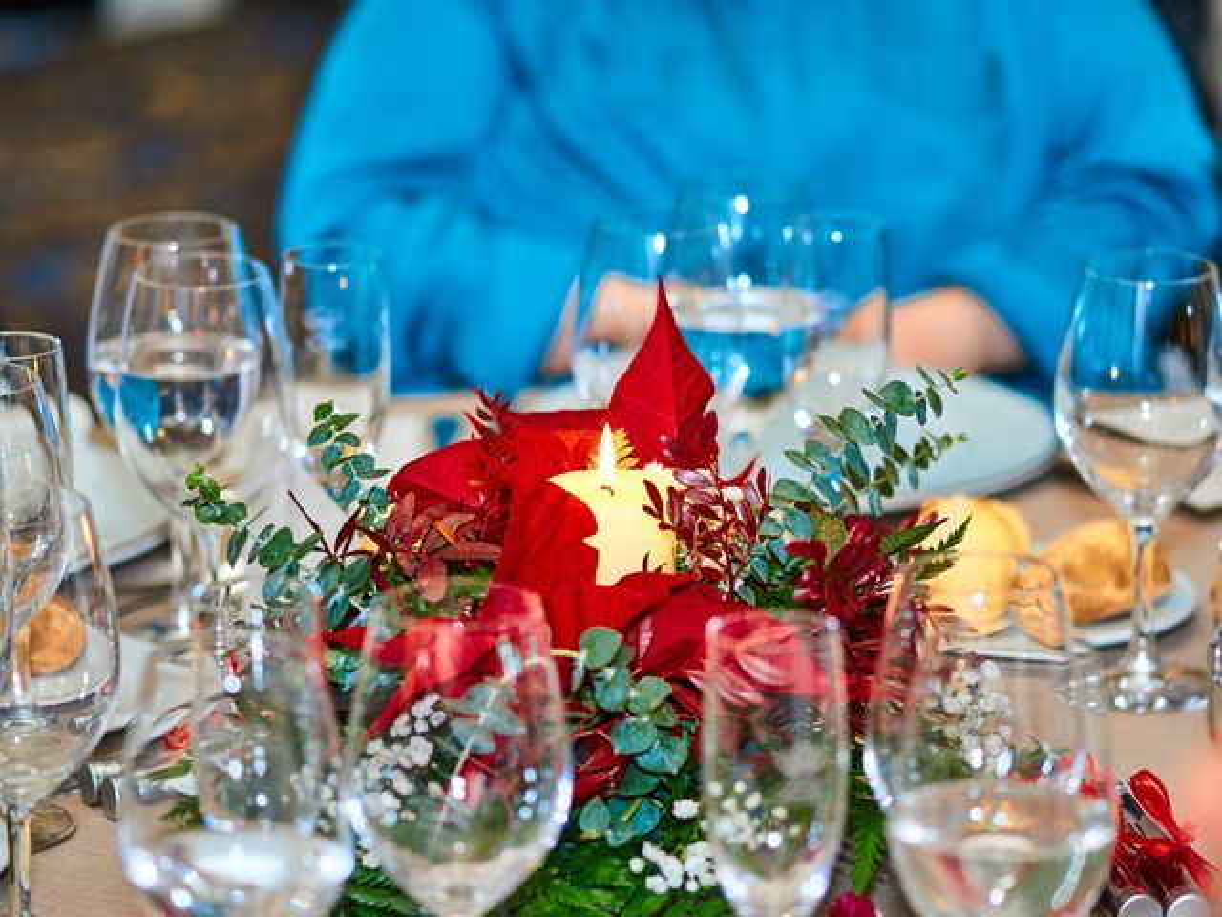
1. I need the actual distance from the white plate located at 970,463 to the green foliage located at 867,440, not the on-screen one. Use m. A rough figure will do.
0.5
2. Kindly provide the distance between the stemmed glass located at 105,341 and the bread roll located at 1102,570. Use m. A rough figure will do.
0.6
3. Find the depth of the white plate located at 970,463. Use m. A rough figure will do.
1.8
